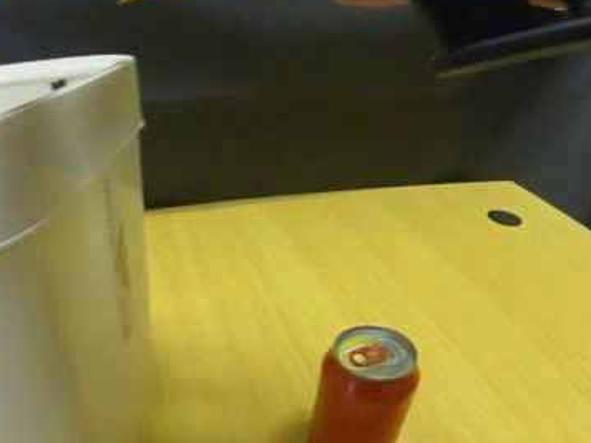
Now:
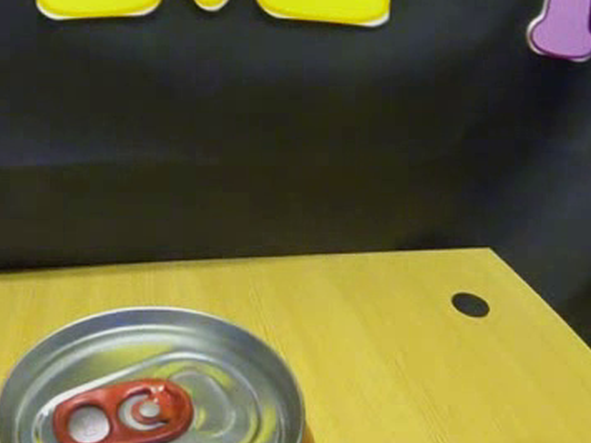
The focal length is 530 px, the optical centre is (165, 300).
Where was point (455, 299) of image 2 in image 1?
[491, 215]
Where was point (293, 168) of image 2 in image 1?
[342, 105]
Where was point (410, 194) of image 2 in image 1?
[440, 130]
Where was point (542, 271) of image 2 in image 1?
[558, 196]
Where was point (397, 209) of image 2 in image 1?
[431, 144]
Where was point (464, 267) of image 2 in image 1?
[491, 193]
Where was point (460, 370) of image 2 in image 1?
[513, 266]
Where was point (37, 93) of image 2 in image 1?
[129, 41]
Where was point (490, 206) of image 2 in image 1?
[506, 144]
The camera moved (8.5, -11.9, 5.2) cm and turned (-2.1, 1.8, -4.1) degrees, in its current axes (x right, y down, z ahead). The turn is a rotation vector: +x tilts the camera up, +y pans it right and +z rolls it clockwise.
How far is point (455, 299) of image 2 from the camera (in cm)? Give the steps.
Same point in image 1: (491, 215)
Lens distortion: too large to triangulate
Depth ≈ 59.1 cm
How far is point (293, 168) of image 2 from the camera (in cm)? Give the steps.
Same point in image 1: (342, 105)
Lens distortion: too large to triangulate
Depth ≈ 53.3 cm
